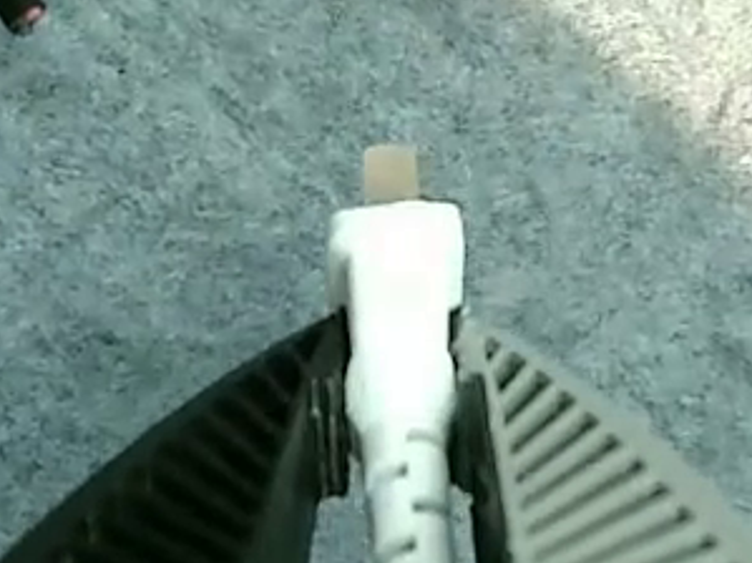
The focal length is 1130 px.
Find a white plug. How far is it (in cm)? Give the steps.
Pixel: (393, 252)
Endpoints: (345, 385), (453, 385)
Apparent span = 453 - 345 = 108 px
Physical span ≈ 1.2 cm
Distance from the camera = focal length · physical span / apparent span = 1130 · 1.2 / 108 = 12.6 cm
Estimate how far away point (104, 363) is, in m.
0.185
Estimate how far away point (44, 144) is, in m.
0.173
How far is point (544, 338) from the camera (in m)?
0.192
